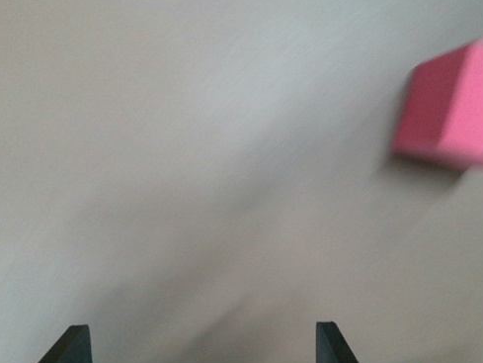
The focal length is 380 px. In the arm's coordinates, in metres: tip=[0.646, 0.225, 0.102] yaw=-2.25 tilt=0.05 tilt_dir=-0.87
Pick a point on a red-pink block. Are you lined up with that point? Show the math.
Red-pink block: pixel (475, 103)
Going straight down, the gripper lands at: (212, 263)
Gap right in the image ≈ 0.156 m
Gap up in the image ≈ 0.101 m
Image right, in the arm's axes = (cos(yaw), sin(yaw)) = (cos(-2.25), sin(-2.25)) = (-0.628, -0.778)
Image up, in the arm's axes = (-sin(yaw), cos(yaw)) = (0.778, -0.628)
Move = gap right · image right + gap up · image up = 0.156 · (-0.628, -0.778) + 0.101 · (0.778, -0.628) = (-0.019, -0.185) m
New position = tip + move = (0.646, 0.225) + (-0.019, -0.185) = (0.627, 0.040) m
Length of the move = √((-0.019)² + (-0.185)²) = 0.186 m
Lined up (within 0.02 m)? 0.186 ≥ 0.02, so no
